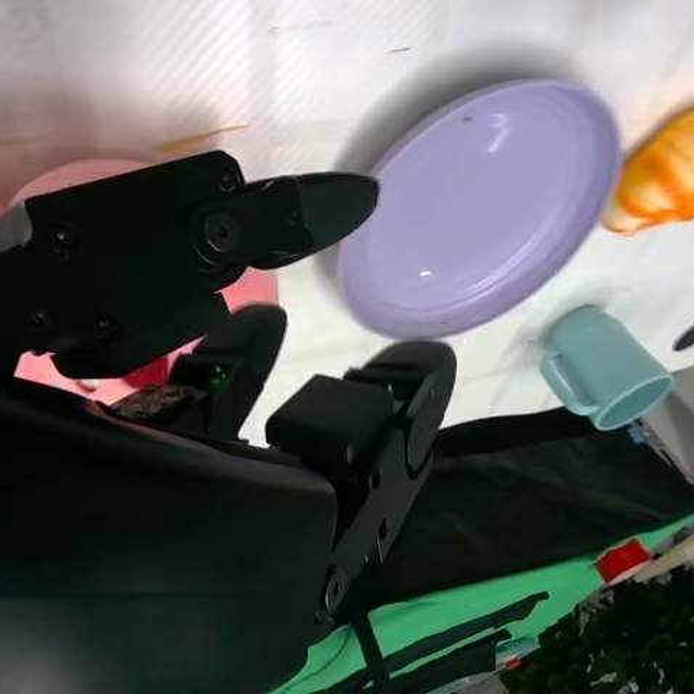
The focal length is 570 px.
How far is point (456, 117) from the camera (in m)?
0.306
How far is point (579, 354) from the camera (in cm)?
50.4
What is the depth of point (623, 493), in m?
1.042
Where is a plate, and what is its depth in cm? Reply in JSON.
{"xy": [498, 187], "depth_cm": 36.5}
